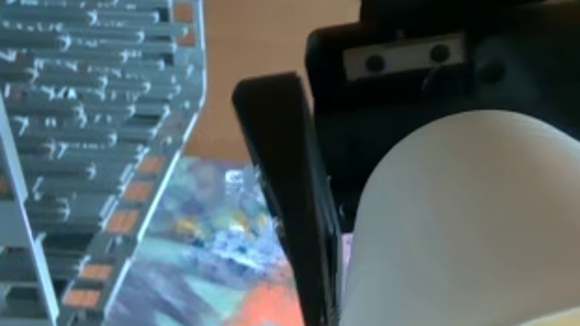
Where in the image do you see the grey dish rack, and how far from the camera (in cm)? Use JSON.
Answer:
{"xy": [15, 86], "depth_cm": 44.5}

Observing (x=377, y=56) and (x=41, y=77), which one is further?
(x=41, y=77)

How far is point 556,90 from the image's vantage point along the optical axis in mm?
178

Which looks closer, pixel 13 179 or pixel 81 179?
pixel 13 179

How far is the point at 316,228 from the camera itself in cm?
14.3

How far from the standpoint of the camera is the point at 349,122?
7.96 inches

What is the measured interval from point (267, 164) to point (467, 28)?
0.241ft

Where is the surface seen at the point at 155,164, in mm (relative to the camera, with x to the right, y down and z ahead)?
(-143, 3, 664)

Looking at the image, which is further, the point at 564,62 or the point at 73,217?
the point at 73,217

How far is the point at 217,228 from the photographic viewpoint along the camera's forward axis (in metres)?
1.100

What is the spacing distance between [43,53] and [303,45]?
50.9cm

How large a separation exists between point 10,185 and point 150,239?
0.786 metres

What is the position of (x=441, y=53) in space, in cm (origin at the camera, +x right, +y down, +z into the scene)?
(4.7, -3.4, 18.5)

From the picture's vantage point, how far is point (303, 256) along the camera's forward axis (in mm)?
140

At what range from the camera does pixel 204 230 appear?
110.5cm

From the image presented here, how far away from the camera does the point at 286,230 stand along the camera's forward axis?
0.143m

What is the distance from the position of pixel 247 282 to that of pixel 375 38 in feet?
3.309

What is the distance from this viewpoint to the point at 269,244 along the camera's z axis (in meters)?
1.108
